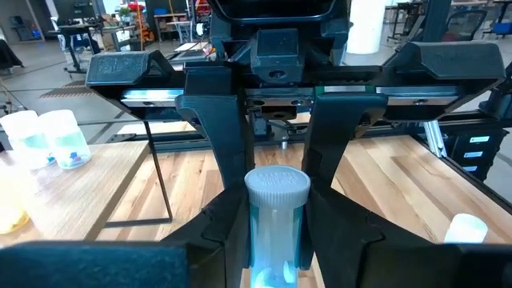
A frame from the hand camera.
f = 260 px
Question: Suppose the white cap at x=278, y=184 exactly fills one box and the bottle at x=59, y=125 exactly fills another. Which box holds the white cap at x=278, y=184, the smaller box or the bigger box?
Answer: The smaller box

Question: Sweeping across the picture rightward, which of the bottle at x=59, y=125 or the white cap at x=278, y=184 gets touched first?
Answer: The bottle

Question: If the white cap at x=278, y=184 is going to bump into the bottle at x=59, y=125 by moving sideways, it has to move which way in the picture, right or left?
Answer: Left

